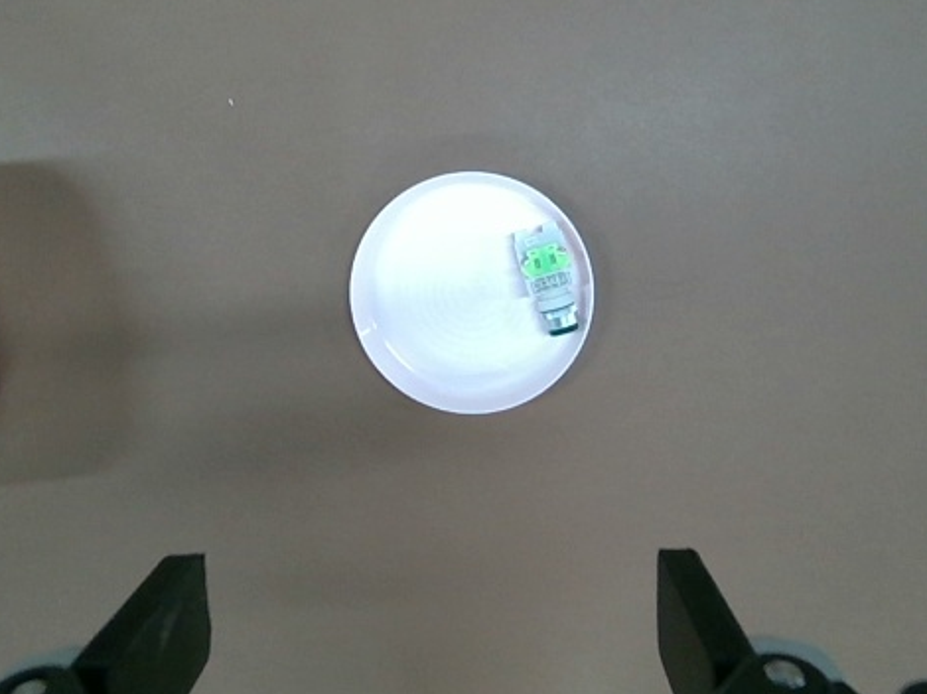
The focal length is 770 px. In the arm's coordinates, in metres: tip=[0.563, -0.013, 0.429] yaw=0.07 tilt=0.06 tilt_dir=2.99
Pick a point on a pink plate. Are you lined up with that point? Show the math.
Pink plate: pixel (440, 334)
Where the gripper would land: (498, 307)
Offset right in the image ≈ -0.045 m
Offset up in the image ≈ -0.021 m
Image right, in the arm's axes = (cos(yaw), sin(yaw)) = (cos(0.07), sin(0.07)) = (0.998, 0.070)
Image up, in the arm's axes = (-sin(yaw), cos(yaw)) = (-0.070, 0.998)
Move = offset right × image right + offset up × image up = -0.045 × (0.998, 0.070) + (-0.021) × (-0.070, 0.998) = (-0.043, -0.024) m
New position = tip + move = (0.563, -0.013) + (-0.043, -0.024) = (0.520, -0.037) m
Length of the move = √((-0.043)² + (-0.024)²) = 0.049 m
Lined up (within 0.02 m)? 0.049 ≥ 0.02, so no
